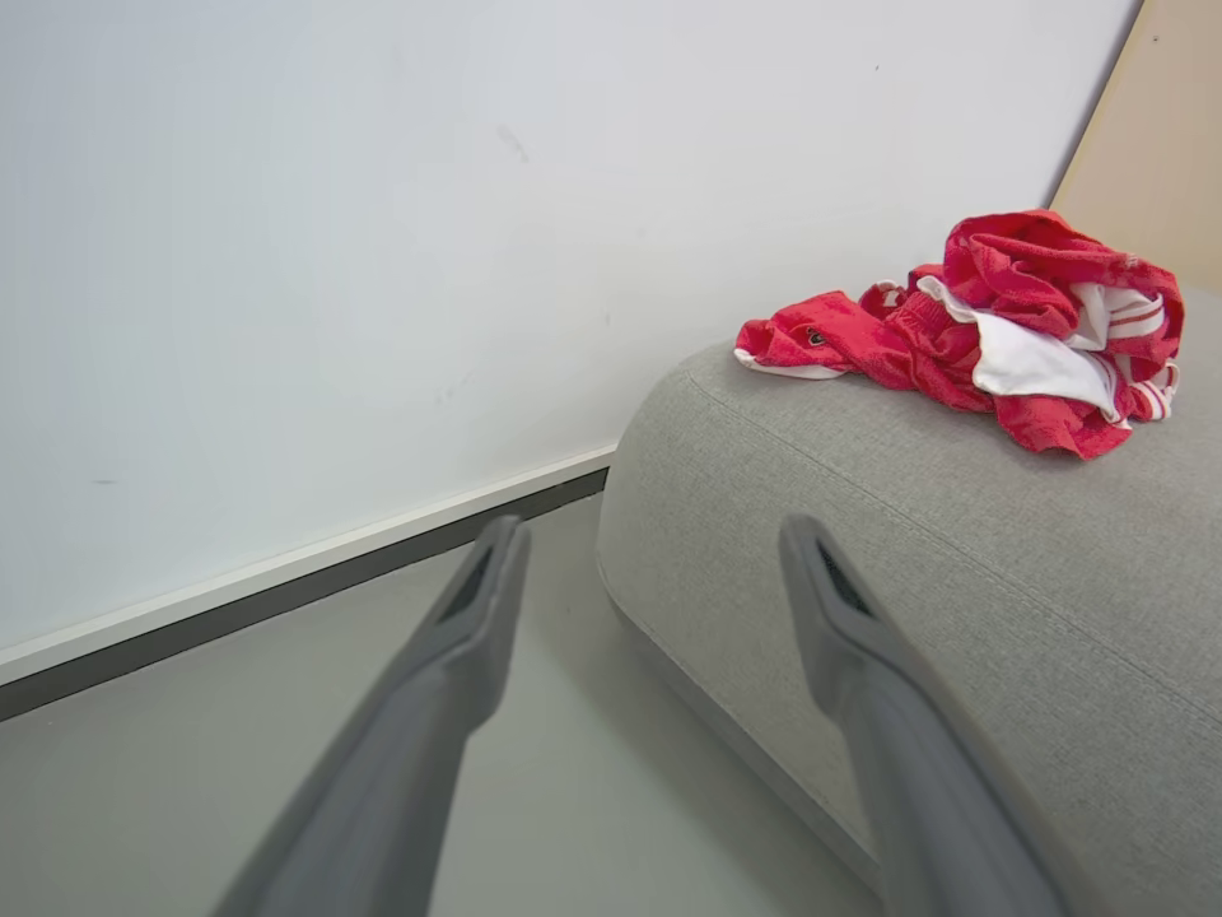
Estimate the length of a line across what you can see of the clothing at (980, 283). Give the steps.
Real size ≈ 13.6 cm
Edges: (945, 405), (1001, 214)
Apparent size = √((1001 − 945)² + (405 − 214)²) = 199 px
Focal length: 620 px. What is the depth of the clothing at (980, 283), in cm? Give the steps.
Depth = focal length × real size / apparent size = 620 × 13.6 / 199 = 42.4 cm
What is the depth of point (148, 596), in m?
0.534
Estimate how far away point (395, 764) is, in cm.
6.3
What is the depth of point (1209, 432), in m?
0.438
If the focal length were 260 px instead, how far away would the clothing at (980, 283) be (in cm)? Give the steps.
Depth = focal length × real size / apparent size = 260 × 13.6 / 199 = 17.8 cm
